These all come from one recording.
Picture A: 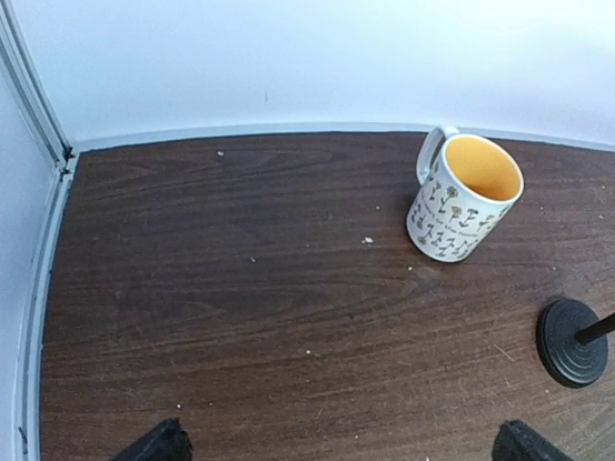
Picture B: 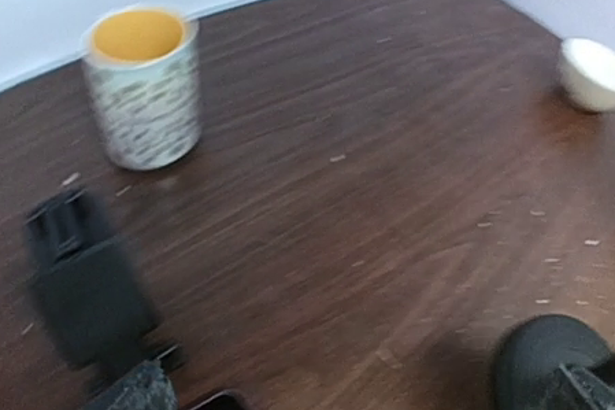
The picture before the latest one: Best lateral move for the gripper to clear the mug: left.
